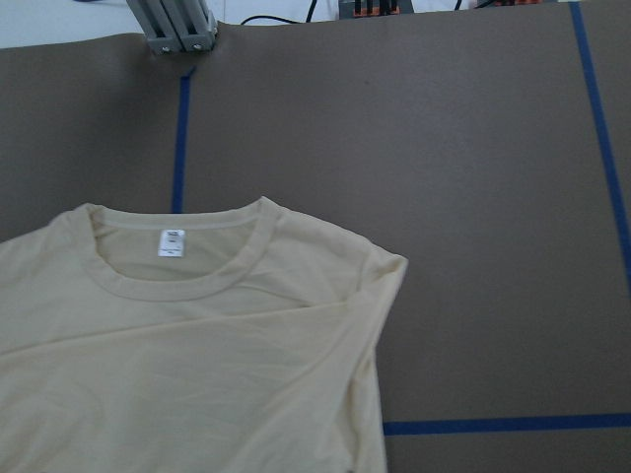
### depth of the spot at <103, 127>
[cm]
45.7 cm

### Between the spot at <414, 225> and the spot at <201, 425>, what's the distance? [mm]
246 mm

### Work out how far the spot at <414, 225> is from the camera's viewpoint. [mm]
408 mm

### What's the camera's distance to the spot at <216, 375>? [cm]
38.0 cm

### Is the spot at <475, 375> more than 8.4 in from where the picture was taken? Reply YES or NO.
YES

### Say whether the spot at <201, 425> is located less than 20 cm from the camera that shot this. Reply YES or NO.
NO

